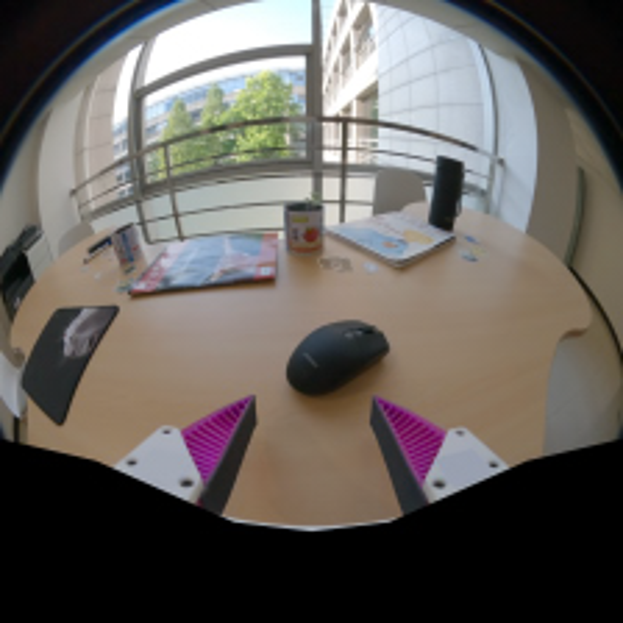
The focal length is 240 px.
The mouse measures 0.06 metres across.
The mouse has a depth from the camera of 0.22 metres.
